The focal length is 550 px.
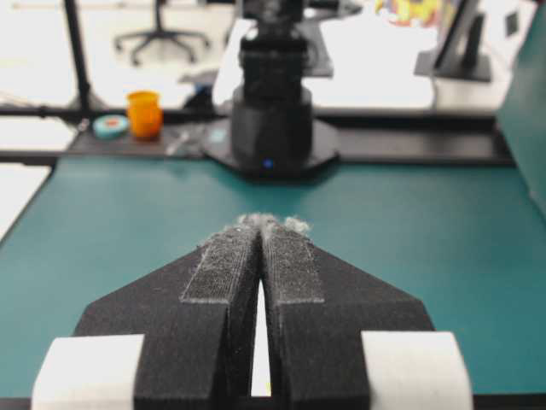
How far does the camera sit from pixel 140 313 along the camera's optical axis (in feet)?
0.284

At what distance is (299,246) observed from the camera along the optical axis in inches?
4.94

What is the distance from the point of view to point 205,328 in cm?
8.3

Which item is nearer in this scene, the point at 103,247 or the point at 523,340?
the point at 523,340

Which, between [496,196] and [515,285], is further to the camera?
[496,196]

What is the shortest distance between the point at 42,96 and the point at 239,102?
1.767ft

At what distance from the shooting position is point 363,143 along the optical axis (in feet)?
2.998

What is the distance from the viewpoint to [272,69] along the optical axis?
75.5cm

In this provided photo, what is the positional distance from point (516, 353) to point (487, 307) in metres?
0.066

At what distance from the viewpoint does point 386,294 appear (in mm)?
94

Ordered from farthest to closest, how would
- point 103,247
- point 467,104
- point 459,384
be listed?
point 467,104
point 103,247
point 459,384

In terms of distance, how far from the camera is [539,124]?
30.68 inches

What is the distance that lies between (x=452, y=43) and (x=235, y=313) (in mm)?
1163

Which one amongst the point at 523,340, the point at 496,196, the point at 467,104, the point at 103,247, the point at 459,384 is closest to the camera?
the point at 459,384

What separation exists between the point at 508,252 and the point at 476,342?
0.180 m

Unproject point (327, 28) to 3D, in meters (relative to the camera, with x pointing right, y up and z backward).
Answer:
(0.148, 0.473, -1.423)

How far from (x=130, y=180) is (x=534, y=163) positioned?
1.881 ft

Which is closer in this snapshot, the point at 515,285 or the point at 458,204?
the point at 515,285

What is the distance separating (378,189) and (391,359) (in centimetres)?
72.8

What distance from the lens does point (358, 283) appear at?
100mm

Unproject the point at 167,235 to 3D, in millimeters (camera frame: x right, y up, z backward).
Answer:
(-123, -27, -667)

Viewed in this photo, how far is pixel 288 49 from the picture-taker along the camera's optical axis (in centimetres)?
74.8

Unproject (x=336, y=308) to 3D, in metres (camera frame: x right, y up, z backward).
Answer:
(0.011, -0.015, -0.088)
